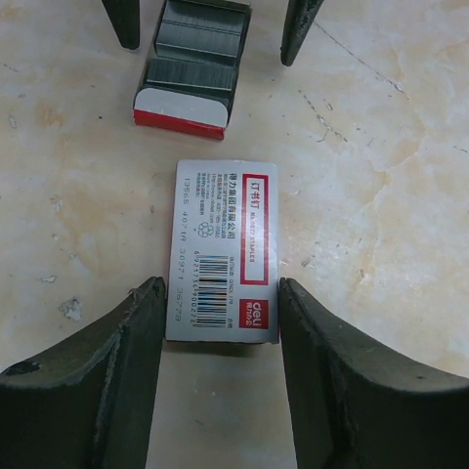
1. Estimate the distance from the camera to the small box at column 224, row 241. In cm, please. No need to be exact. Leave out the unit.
15
